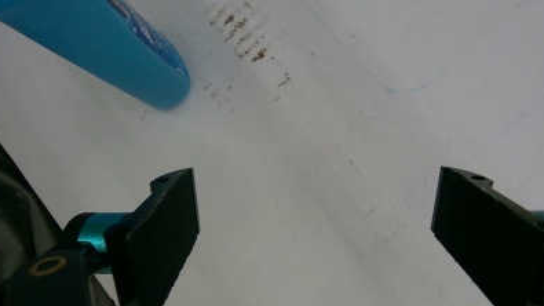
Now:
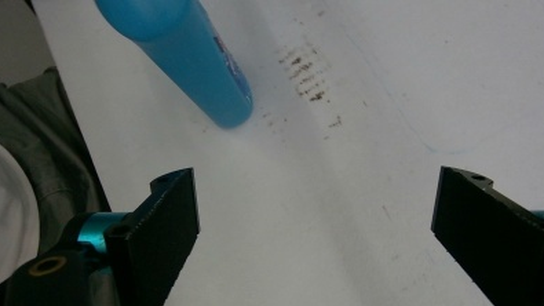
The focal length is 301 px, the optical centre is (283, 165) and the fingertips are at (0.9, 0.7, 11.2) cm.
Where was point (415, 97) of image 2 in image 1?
[364, 36]
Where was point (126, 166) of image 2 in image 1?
[63, 173]
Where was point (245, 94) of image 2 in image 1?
[178, 67]
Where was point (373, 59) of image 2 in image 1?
[313, 2]
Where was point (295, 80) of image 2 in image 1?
[232, 41]
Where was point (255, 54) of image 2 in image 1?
[182, 20]
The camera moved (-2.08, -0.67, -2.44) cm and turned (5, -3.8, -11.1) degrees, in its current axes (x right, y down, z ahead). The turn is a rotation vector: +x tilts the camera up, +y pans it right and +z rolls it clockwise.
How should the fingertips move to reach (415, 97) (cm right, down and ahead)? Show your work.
In image 1: (364, 36)
Lens distortion: small
Without the rotation = (364, 36) rotated by (-5, 3.8, 11.1) degrees = (404, 83)
Parallax in y = 83 − 97 = -14 px
Pixels from centre = 83 − 165 = -82 px
Depth = (focal length × move down − pixels from centre × move ahead) ÷ parallax = (301 × (-0.67) − (-82) × (-2.44)) ÷ (-14) = (-201.67 − 200.08) ÷ (-14) = -401.75 ÷ (-14) = 28.7 cm
Right of the camera = (x − centre x) × depth ÷ focal length = (415 − 283) × 28.7 ÷ 301 = 12.6 cm
Down from the camera = (y − centre y) × depth ÷ focal length = (97 − 165) × 28.7 ÷ 301 = -6.5 cm
From the fingertips = (right, down, depth) − fingertips = (12.6, -6.5, 28.7) − (0.9, 0.7, 11.2) = (11.7, -7.2, 17.5) cm
Would the fingertips close on that exact spot? no
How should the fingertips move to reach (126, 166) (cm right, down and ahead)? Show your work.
In image 1: (63, 173)
Lens distortion: small
Without the rotation = (63, 173) rotated by (-5, 3.8, 11.1) degrees = (92, 159)
Parallax in x = 92 − 126 = -34 px
Pixels from centre = 92 − 283 = -191 px
Depth = (focal length × move right − pixels from centre × move ahead) ÷ parallax = (301 × (-2.08) − (-191) × (-2.44)) ÷ (-34) = (-626.08 − 466.04) ÷ (-34) = -1092.12 ÷ (-34) = 32.1 cm
Right of the camera ≈ -16.9 cm
Down from the camera ≈ 0.1 cm
From the fingertips = (right, down, depth) − fingertips = (-16.9, 0.1, 32.1) − (0.9, 0.7, 11.2) = (-17.8, -0.6, 20.9) cm
Would the fingertips close on that exact spot? no
